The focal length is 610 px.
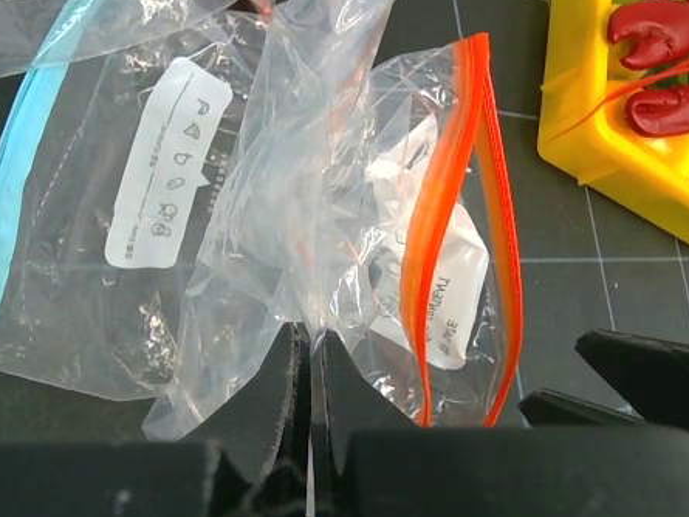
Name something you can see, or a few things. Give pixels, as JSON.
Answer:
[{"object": "blue-zipped clear bag", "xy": [42, 206]}]

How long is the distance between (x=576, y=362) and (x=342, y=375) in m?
0.349

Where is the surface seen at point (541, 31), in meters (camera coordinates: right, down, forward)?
(0.154, -0.178, 0.483)

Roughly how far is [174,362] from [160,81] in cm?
13.1

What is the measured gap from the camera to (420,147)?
22.2 cm

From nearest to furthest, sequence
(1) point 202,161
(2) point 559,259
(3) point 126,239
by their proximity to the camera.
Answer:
1. (3) point 126,239
2. (1) point 202,161
3. (2) point 559,259

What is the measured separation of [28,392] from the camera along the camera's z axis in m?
0.245

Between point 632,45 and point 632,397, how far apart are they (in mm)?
263

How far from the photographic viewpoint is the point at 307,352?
13.7 centimetres

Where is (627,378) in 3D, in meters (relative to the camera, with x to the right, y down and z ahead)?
(0.121, 0.052, 0.263)

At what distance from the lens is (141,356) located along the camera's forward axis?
0.268 m

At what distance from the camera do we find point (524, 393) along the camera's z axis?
38.8cm

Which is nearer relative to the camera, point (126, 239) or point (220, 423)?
point (220, 423)

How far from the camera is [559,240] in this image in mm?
438

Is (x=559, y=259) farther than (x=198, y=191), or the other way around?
(x=559, y=259)

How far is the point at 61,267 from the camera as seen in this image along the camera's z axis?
256mm

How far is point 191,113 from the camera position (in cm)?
28.8

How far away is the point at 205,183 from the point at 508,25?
292mm
